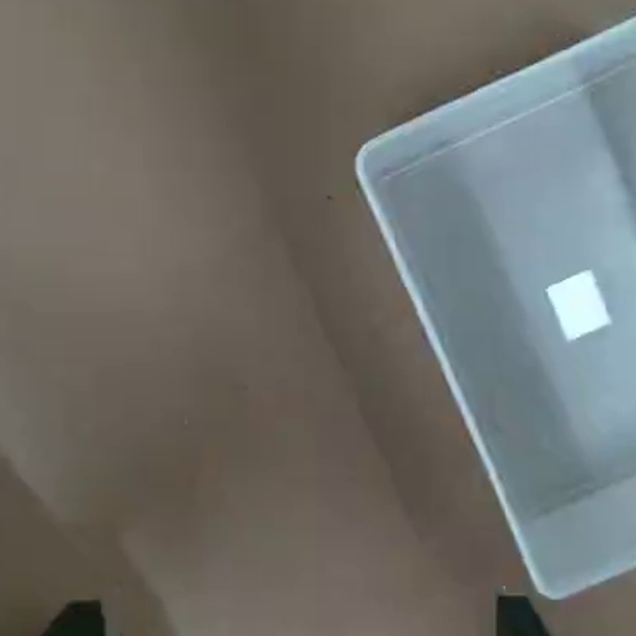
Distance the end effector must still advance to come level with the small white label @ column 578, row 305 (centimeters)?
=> 35.8
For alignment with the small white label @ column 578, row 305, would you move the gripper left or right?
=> right
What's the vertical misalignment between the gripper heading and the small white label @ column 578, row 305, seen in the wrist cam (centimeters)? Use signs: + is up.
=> 6.2
